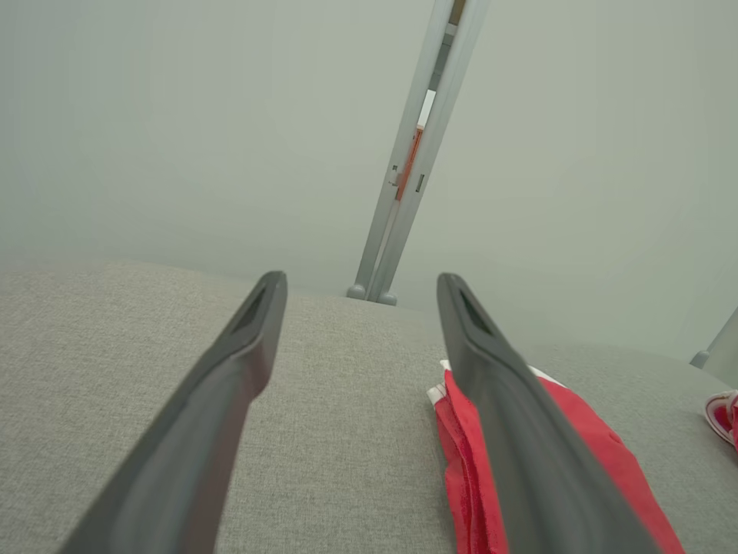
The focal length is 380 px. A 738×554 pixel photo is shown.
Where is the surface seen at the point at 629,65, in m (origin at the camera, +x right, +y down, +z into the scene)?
(0.480, -0.389, 0.682)

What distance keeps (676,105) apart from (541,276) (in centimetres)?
41.9

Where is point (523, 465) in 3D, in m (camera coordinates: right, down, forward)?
(0.025, 0.031, 0.063)

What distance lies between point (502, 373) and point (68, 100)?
79.3 cm

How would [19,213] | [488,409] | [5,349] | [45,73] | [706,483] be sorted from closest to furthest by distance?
[488,409] → [5,349] → [706,483] → [45,73] → [19,213]

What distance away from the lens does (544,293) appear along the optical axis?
87.7cm

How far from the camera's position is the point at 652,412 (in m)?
0.432

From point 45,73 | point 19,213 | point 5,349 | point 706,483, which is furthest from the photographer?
point 19,213

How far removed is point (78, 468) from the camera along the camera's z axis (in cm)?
20.3

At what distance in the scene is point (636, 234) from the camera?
0.843 m

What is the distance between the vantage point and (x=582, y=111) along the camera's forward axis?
0.707 meters

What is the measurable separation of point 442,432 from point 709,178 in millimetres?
915

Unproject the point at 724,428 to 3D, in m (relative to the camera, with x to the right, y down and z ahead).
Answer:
(0.403, 0.172, 0.429)

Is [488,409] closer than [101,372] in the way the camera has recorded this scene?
Yes

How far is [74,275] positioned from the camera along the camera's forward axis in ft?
1.200

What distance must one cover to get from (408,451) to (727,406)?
40.6 centimetres

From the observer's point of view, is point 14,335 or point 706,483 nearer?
point 14,335

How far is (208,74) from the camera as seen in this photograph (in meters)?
0.595

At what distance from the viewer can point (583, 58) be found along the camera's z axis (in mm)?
666

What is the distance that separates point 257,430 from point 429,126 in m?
0.599

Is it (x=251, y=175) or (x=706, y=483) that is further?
(x=251, y=175)

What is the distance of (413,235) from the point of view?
2.527 ft

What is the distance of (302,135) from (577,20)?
0.520m
